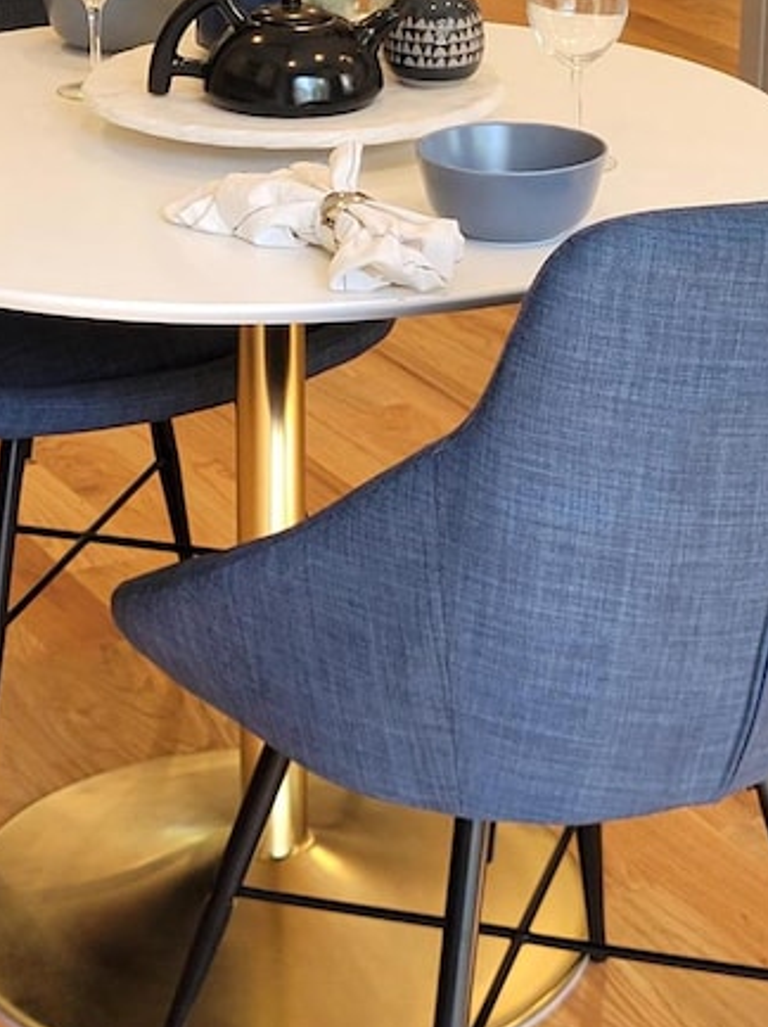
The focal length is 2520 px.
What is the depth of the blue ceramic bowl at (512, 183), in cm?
175.6
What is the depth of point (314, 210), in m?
1.751
